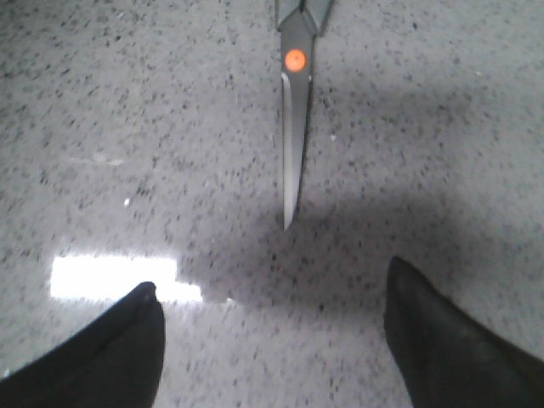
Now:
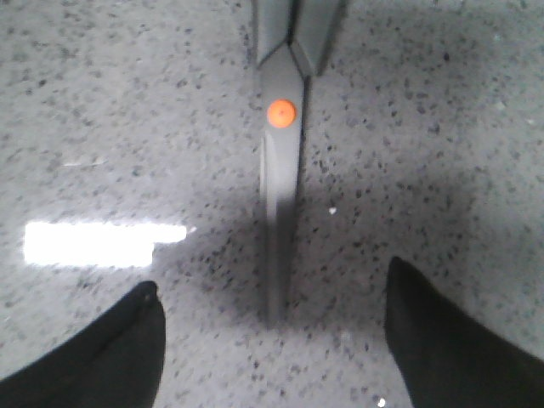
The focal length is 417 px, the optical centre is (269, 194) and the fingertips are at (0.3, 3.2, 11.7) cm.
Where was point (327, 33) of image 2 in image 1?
[328, 4]
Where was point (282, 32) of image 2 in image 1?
[297, 2]
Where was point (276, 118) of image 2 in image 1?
[292, 63]
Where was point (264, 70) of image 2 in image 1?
[283, 29]
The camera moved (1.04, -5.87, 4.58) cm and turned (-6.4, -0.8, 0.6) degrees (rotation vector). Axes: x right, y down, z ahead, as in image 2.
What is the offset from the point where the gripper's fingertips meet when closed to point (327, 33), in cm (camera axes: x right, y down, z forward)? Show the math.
In image 1: (328, 4)
Lens distortion: small
Without the rotation = (328, 4) rotated by (6.4, 0.8, -0.6) degrees = (335, -57)
Shift in y = -57 - 33 = -90 px
Pixels from centre = -57 - 194 = -251 px
Depth = (focal length × move down - pixels from centre × move ahead) / shift = (417 × (-5.87) - (-251) × 4.58) / (-90) = (-2447.79 - (-1149.58)) / (-90) = -1298.21 / (-90) = 14.4 cm
Right of the camera = (x - centre x) × depth / focal length = (327 - 269) × 14.4 / 417 = 2.0 cm
Down from the camera = (y - centre y) × depth / focal length = (33 - 194) × 14.4 / 417 = -5.6 cm
Offset = (right, down, depth) - fingertips = (2.0, -5.6, 14.4) - (0.3, 3.2, 11.7) = (1.7, -8.8, 2.7) cm
Would the fingertips close on that exact spot? no
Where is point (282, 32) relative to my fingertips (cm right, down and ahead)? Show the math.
In image 1: (297, 2)
Lens distortion: small
Without the rotation = (297, 2) rotated by (6.4, 0.8, -0.6) degrees = (302, -58)
Shift in y = -58 - 32 = -90 px
Pixels from centre = -58 - 194 = -252 px
Depth = (focal length × move down - pixels from centre × move ahead) / shift = (417 × (-5.87) - (-252) × 4.58) / (-90) = (-2447.79 - (-1154.16)) / (-90) = -1293.63 / (-90) = 14.4 cm
Right of the camera = (x - centre x) × depth / focal length = (282 - 269) × 14.4 / 417 = 0.4 cm
Down from the camera = (y - centre y) × depth / focal length = (32 - 194) × 14.4 / 417 = -5.6 cm
Offset = (right, down, depth) - fingertips = (0.4, -5.6, 14.4) - (0.3, 3.2, 11.7) = (0.1, -8.8, 2.7) cm
Would the fingertips close on that exact spot? no
